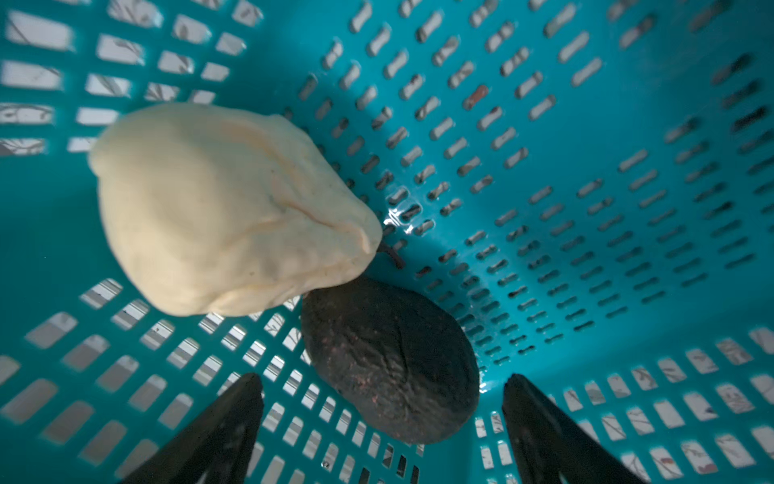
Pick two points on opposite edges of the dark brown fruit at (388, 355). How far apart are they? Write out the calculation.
Physical size: about 5.3 cm
Edges: (346, 398), (437, 307)
Size in pixels = sqrt((437 - 346)^2 + (398 - 307)^2) = 129 px
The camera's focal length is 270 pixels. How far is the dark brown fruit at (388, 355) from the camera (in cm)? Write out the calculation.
Depth = focal length * physical size / size in pixels = 270 * 5.3 / 129 = 11.1 cm
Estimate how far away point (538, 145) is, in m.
0.100
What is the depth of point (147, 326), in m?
0.096
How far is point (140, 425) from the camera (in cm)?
8.7
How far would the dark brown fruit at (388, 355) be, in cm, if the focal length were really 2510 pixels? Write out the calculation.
Depth = focal length * physical size / size in pixels = 2510 * 5.3 / 129 = 103.1 cm
